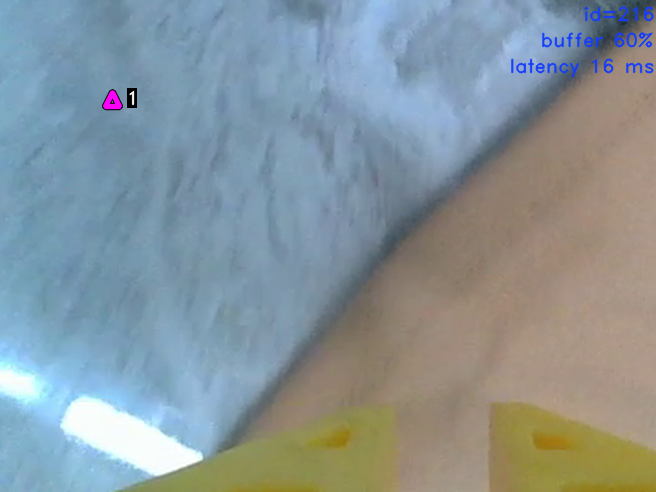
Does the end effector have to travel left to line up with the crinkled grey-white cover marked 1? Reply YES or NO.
YES
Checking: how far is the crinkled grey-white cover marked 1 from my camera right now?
About 9.0 cm.
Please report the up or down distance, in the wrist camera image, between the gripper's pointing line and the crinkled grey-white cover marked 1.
Jog 4.1 cm up.
